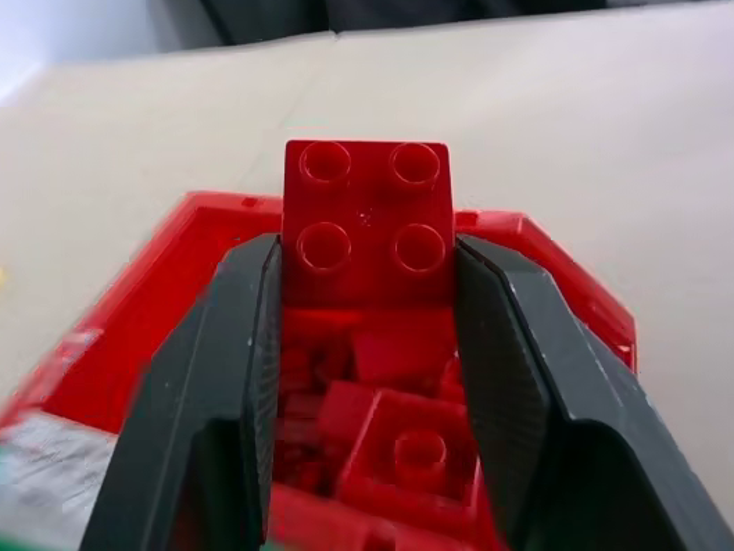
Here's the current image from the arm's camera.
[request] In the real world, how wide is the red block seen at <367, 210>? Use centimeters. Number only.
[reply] 3.1
